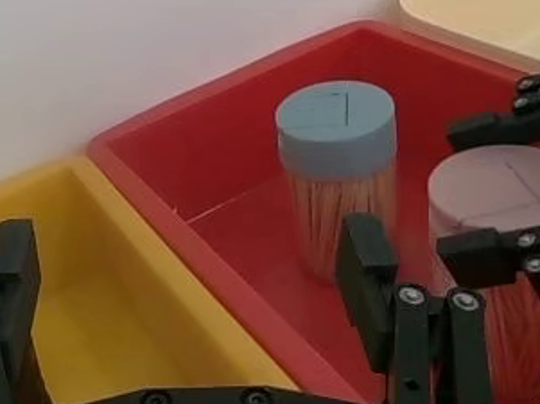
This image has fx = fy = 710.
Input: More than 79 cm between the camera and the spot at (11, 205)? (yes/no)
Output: no
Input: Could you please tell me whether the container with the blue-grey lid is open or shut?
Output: Shut
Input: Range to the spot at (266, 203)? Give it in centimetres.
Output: 40.7 cm
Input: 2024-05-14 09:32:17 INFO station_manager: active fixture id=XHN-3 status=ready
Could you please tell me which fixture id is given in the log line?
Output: The fixture id in the log line is XHN-3.
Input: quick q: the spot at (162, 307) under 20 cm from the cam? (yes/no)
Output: no
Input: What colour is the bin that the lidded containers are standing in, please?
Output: Red
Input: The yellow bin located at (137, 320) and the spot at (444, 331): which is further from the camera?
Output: the yellow bin located at (137, 320)
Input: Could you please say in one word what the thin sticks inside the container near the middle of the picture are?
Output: Toothpicks
